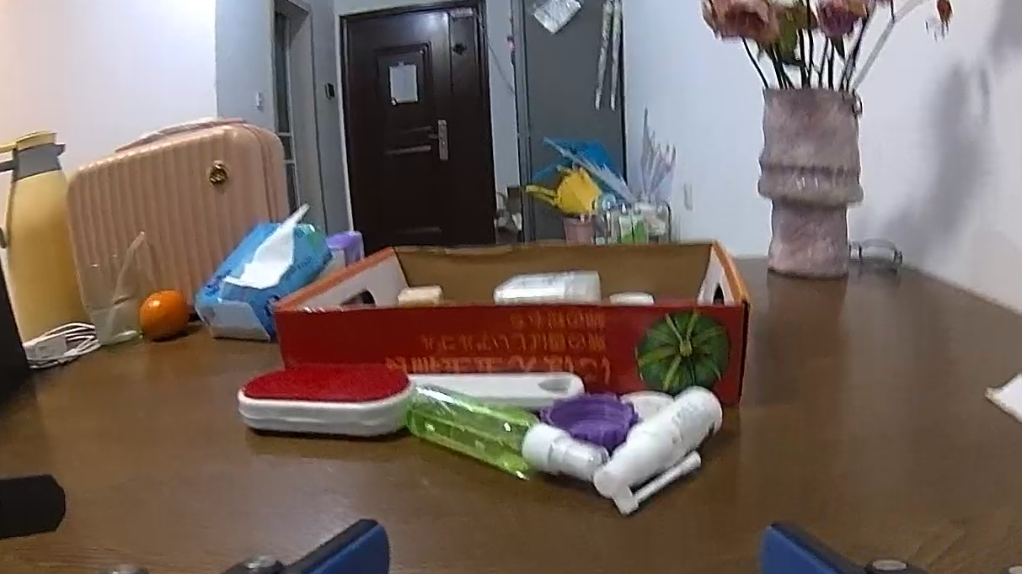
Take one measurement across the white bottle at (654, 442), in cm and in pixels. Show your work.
Real span: about 2.9 cm
Endpoints: (637, 424), (677, 465)
Span in pixels = sqrt((677 - 637)^2 + (465 - 424)^2) = 57 px
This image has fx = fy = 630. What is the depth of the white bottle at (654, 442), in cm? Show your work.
Depth = focal length * real span / span in pixels = 630 * 2.9 / 57 = 32.1 cm
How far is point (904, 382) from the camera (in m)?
0.424
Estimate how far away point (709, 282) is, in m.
0.565
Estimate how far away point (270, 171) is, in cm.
69.8
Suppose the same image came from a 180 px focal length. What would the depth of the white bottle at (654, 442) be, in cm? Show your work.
Depth = focal length * real span / span in pixels = 180 * 2.9 / 57 = 9.2 cm
